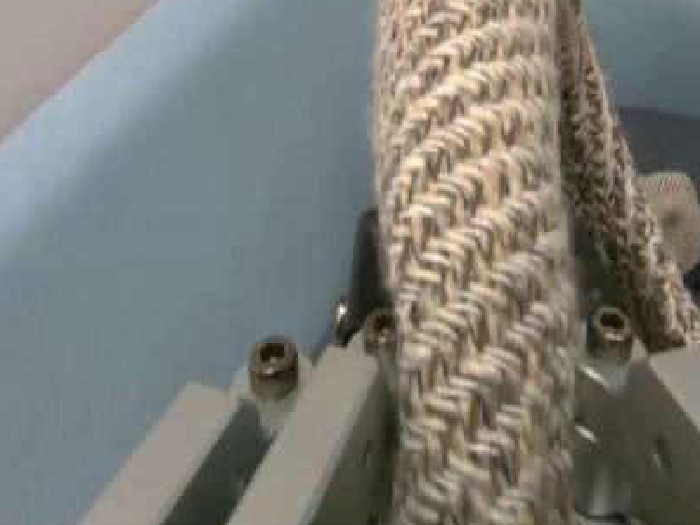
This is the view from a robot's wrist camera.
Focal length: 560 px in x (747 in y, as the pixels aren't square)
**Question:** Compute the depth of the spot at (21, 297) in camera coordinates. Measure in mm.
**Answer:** Approximately 532 millimetres.

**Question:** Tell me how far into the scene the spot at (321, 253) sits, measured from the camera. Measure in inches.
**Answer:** The spot at (321, 253) sits about 31.2 inches away.

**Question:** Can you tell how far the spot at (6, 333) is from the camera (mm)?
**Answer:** Around 525 millimetres.

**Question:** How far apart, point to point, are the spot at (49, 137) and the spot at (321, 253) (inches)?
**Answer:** About 13.7 inches apart.

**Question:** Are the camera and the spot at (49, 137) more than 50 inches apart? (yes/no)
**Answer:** No.

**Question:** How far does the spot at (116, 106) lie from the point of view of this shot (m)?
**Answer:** Close to 0.590 metres.

